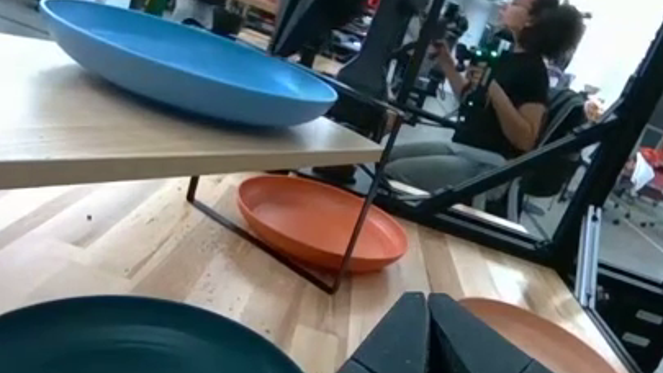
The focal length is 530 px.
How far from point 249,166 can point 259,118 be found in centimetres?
6.9

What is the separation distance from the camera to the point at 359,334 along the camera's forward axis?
0.45m

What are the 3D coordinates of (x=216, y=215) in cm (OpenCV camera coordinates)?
(-12.0, 3.1, 57.5)

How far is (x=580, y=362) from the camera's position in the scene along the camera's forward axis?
0.49 meters

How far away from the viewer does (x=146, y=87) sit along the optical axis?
0.35 meters

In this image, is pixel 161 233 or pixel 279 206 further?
pixel 279 206

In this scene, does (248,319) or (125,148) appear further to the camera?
(248,319)

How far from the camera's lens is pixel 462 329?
0.08 metres

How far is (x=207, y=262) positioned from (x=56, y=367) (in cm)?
19.8

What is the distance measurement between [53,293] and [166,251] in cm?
11.2

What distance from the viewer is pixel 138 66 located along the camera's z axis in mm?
342

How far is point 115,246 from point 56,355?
0.573ft

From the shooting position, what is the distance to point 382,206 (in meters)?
0.77

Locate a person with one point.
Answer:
[521,66]

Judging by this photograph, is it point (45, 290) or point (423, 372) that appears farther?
point (45, 290)

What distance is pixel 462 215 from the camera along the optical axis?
2.597ft

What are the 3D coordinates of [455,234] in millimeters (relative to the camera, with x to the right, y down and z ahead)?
(184, 71, 766)

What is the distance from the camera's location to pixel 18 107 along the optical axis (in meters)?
0.27
